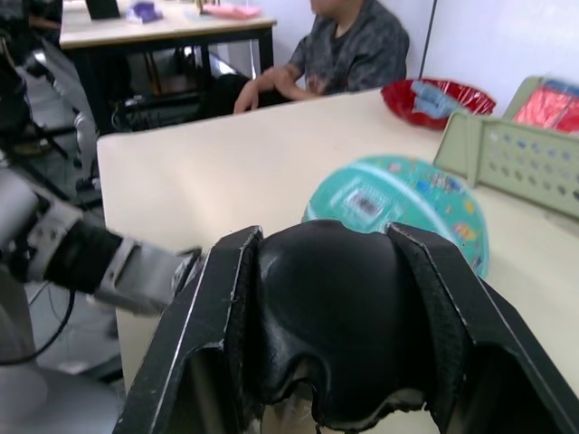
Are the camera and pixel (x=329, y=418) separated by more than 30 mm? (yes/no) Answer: Yes.
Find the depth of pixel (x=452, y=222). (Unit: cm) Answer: It's 27.8 cm away.
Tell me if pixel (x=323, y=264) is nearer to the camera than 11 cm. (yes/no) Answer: Yes.
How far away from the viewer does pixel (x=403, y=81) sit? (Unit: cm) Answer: The camera is 85.1 cm from pixel (x=403, y=81).
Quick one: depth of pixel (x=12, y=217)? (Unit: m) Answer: The camera is 0.264 m from pixel (x=12, y=217).
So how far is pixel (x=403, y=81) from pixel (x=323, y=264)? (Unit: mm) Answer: I'd say 885 mm.
